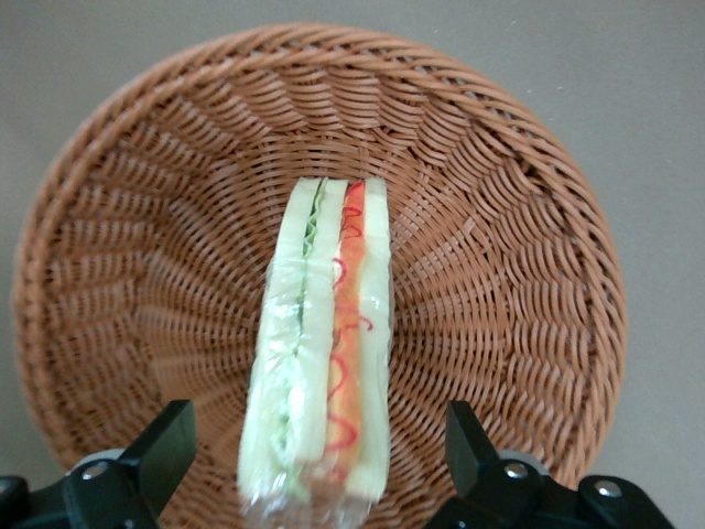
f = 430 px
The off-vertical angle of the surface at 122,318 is 40°.
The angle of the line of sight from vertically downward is 10°.
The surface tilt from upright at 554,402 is 37°.
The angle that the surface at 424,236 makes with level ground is 2°.
